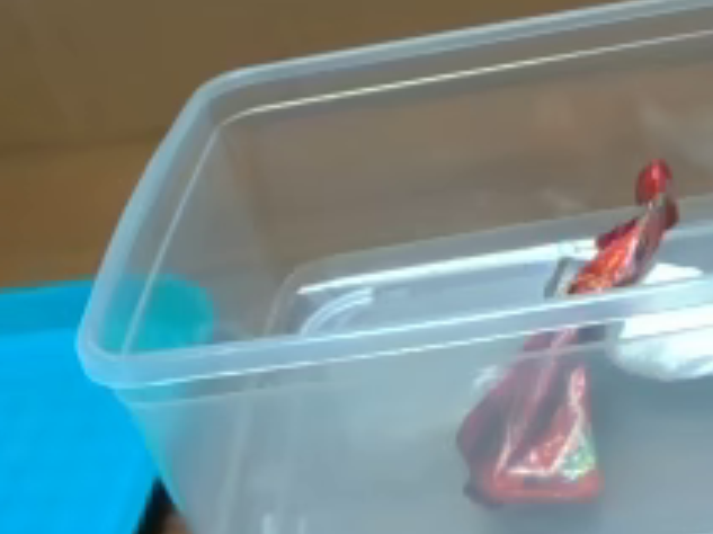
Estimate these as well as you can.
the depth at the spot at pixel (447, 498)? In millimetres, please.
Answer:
301
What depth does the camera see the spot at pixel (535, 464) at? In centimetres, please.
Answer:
28.9
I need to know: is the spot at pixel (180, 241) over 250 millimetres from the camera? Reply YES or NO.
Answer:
YES
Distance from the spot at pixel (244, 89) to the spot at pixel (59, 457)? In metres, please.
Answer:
0.152
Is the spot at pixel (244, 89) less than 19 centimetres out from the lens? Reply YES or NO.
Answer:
NO
